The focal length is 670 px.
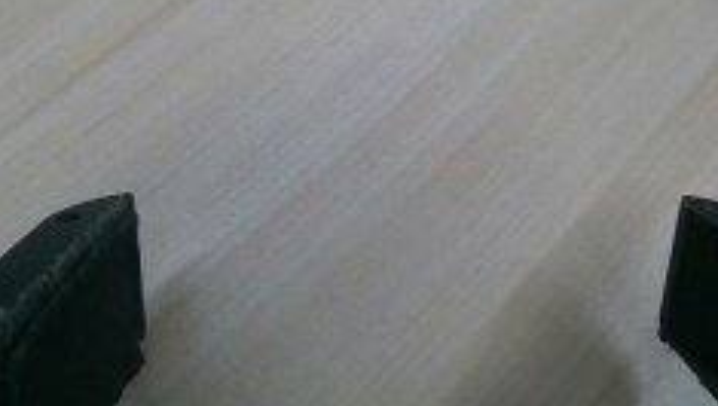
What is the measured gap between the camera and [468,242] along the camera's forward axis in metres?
0.12

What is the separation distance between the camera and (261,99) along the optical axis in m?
0.13

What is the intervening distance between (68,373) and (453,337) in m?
0.06

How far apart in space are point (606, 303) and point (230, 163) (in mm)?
71

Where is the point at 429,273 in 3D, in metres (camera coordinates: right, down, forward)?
(0.012, 0.012, 0.115)

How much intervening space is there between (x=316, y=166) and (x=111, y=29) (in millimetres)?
50

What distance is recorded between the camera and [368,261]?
0.12 m

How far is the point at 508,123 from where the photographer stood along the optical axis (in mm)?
127

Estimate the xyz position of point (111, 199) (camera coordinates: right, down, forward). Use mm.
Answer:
(-33, 0, 86)

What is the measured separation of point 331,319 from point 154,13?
71 mm

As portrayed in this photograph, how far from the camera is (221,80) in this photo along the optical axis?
0.415 feet

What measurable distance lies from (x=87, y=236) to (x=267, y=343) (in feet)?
0.13

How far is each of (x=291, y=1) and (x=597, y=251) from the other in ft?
0.25

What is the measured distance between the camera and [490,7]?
13.7 cm

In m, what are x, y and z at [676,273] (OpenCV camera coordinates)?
(0.043, 0.010, 0.091)

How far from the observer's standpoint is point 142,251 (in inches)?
4.42

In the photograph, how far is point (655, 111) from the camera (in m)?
0.13

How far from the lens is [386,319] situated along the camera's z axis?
11.2cm
